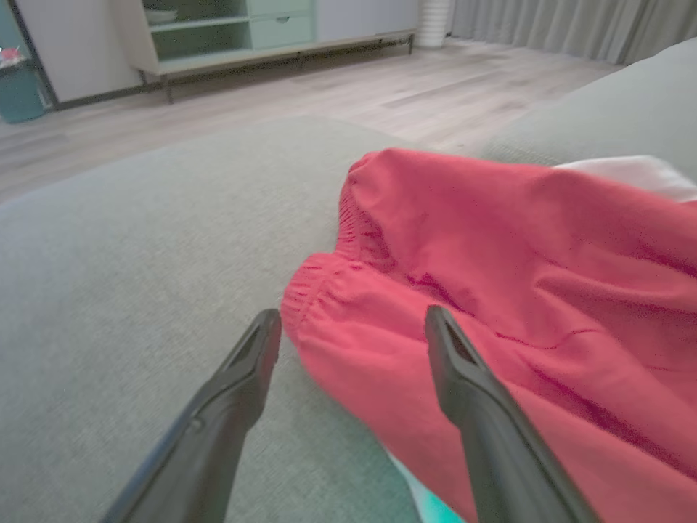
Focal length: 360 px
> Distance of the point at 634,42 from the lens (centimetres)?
Around 270.9 cm.
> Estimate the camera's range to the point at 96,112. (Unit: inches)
69.4 in or so.
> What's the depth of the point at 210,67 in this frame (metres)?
About 2.071 m from the camera.
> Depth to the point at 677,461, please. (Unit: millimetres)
It's about 98 mm away.
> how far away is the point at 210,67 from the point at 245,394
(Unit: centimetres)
Roughly 240.2 cm in a straight line.
